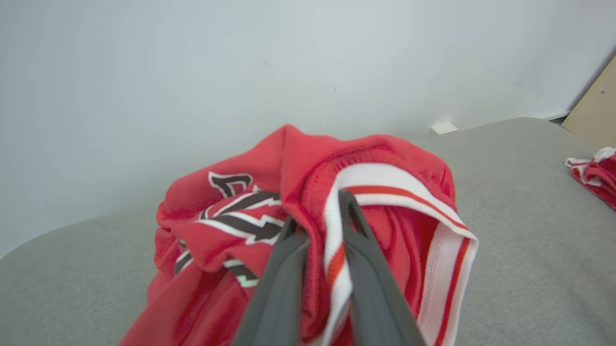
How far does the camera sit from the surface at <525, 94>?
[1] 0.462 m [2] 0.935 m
[2] 0.935 m
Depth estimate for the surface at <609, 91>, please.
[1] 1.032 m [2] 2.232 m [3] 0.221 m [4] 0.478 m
[1] 1.032 m
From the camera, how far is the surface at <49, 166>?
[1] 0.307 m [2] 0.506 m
[2] 0.506 m
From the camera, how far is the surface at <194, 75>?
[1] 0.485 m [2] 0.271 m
[1] 0.485 m
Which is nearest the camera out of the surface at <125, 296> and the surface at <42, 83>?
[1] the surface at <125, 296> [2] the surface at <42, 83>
[1] the surface at <125, 296>
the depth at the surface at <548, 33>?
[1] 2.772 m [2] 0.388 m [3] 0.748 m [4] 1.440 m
[3] 0.748 m
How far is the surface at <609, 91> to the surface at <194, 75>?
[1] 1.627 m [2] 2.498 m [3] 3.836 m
[1] 1.627 m
